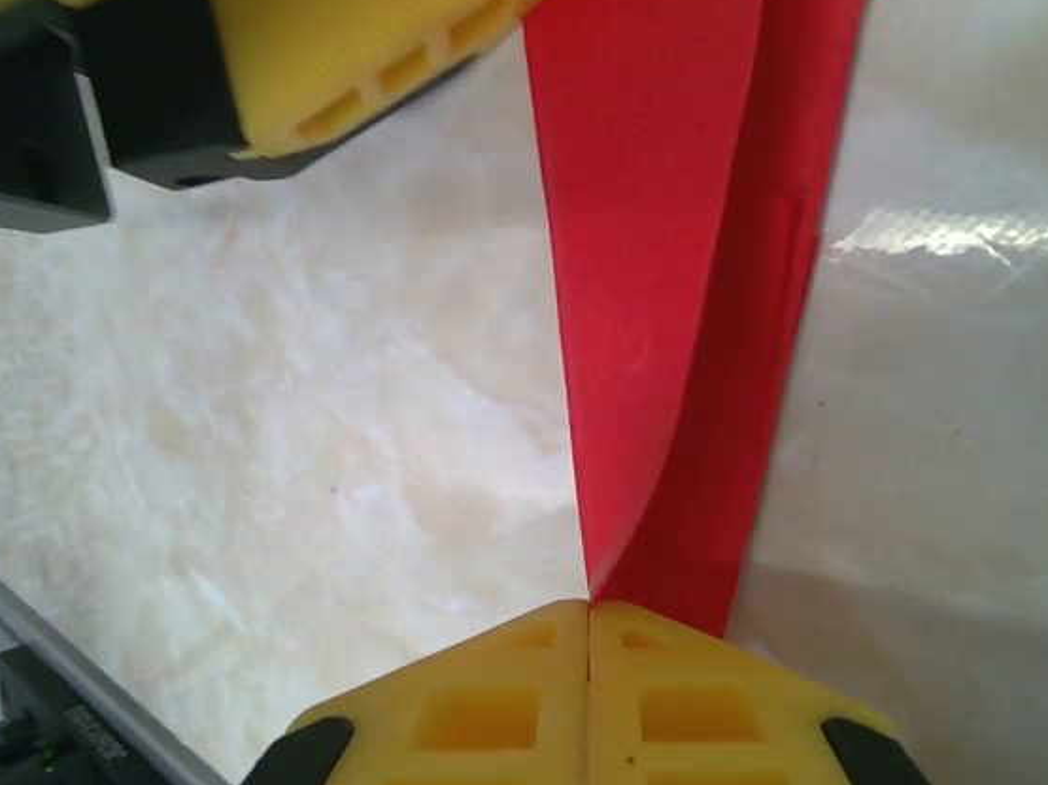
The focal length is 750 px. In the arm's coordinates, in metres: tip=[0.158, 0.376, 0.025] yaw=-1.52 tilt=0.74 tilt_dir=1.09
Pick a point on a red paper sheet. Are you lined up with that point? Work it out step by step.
Red paper sheet: at (690, 57)
Going straight down, the gripper lands at: (656, 598)
Offset right in the image ≈ 0.007 m
Offset up in the image ≈ 0.073 m
Image right, in the arm's axes = (cos(yaw), sin(yaw)) = (cos(-1.52), sin(-1.52)) = (0.051, -0.999)
Image up, in the arm's axes = (-sin(yaw), cos(yaw)) = (0.999, 0.051)
Move = offset right × image right + offset up × image up = 0.007 × (0.051, -0.999) + 0.073 × (0.999, 0.051) = (0.073, -0.003) m
Target = tip + move = (0.158, 0.376) + (0.073, -0.003) = (0.231, 0.373) m
Distance to move = √(0.073² + (-0.003)²) = 0.073 m
Lined up (within 0.02 m)? 0.073 ≥ 0.02, so no
